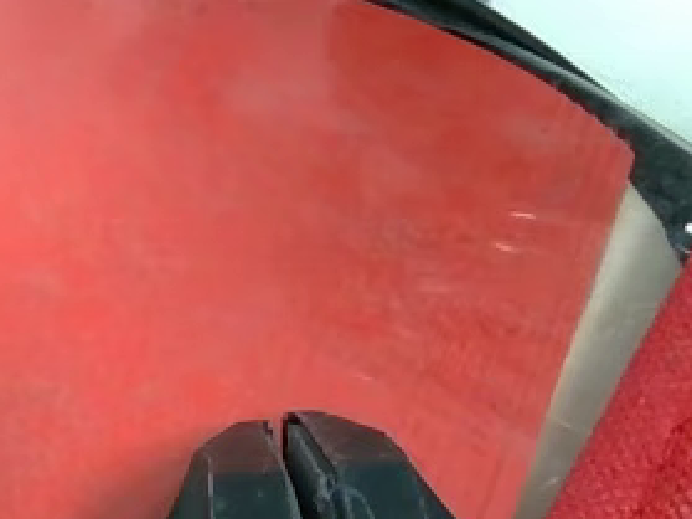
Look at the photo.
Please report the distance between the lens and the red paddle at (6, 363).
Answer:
Approx. 4.3 inches
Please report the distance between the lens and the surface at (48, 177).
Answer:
Approx. 5.1 inches
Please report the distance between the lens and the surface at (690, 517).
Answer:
Approx. 4.4 inches
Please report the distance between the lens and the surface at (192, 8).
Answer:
Approx. 6.2 inches
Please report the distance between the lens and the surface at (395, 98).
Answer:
Approx. 6.0 inches
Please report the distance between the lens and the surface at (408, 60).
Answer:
Approx. 6.2 inches
